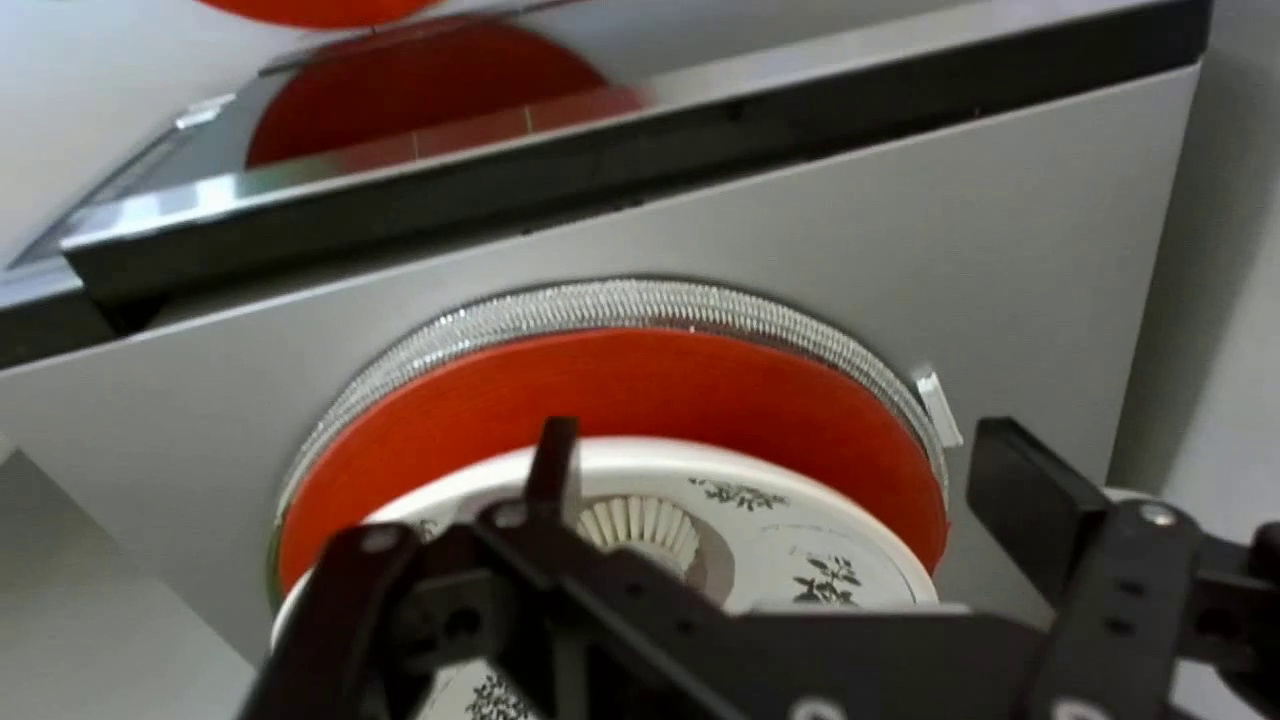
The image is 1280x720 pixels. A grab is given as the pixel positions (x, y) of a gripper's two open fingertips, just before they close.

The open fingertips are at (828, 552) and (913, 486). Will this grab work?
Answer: Yes

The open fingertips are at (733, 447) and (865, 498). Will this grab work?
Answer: No

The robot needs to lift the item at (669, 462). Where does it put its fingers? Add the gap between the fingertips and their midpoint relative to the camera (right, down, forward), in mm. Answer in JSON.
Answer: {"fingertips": [[812, 532], [846, 427]], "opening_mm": 56, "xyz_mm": [82, 53, 325]}

